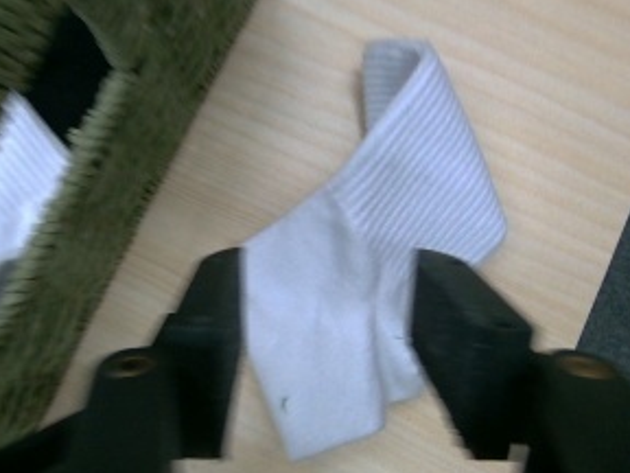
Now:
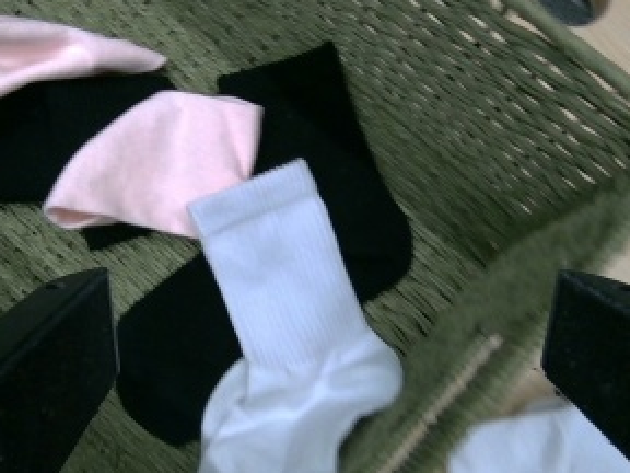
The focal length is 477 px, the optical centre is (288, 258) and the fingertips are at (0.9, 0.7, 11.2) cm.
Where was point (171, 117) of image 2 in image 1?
out of view
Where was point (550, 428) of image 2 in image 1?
[330, 210]
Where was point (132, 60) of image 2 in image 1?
out of view
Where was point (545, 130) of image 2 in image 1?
out of view
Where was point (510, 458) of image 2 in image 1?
[297, 270]
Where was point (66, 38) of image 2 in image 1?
out of view
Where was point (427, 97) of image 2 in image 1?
out of view
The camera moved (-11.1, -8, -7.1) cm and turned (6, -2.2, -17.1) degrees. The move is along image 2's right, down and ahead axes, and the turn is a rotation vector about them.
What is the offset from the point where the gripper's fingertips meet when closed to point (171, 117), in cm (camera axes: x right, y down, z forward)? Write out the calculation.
In image 1: out of view, so can't triangulate
Estimated depth ≈ 26.0 cm
Right of the camera = (x - centre x) * depth / focal length = (171 - 288) * 26.0 / 477 = -6.4 cm
Down from the camera = (y - centre y) * depth / focal length = (117 - 258) * 26.0 / 477 = -7.7 cm
Offset = (right, down, depth) - fingertips = (-6.4, -7.7, 26.0) - (0.9, 0.7, 11.2) = (-7.3, -8.4, 14.8) cm
Is that point where the fingertips would close? no
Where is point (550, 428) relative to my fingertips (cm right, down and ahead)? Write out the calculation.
In image 1: (330, 210)
Lens distortion: small
Without the rotation = (330, 210) rotated by (-6, 2.2, 17.1) degrees = (353, 276)
Parallax in x = 353 - 550 = -197 px
Pixels from centre = 353 - 288 = 65 px
Depth = (focal length * move right - pixels from centre * move ahead) / parallax = (477 * (-11.1) - 65 * (-7.1)) / (-197) = (-5294.7 - (-461.5)) / (-197) = -4833.2 / (-197) = 24.5 cm
Right of the camera ≈ 13.6 cm
Down from the camera ≈ 8.8 cm
Offset = (right, down, depth) - fingertips = (13.6, 8.8, 24.5) - (0.9, 0.7, 11.2) = (12.7, 8.1, 13.3) cm
Is that point where the fingertips would close? no
